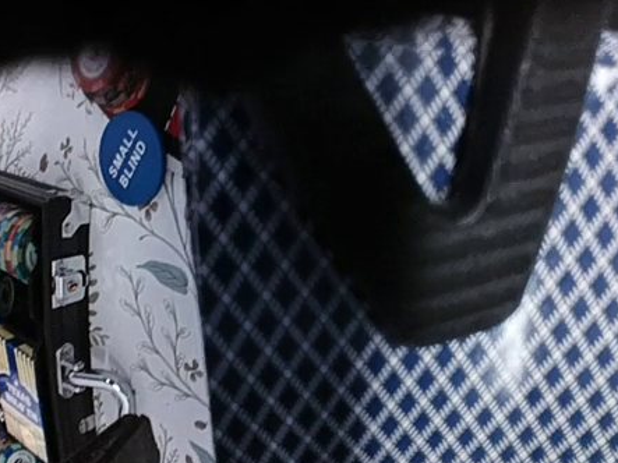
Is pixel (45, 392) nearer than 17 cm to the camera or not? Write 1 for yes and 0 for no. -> 0
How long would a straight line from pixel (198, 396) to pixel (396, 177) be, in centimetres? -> 22.3 cm
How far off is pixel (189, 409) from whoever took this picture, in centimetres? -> 24.2 cm
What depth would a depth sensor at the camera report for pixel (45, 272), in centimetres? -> 22.8 cm
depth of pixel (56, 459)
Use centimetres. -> 25.2 cm
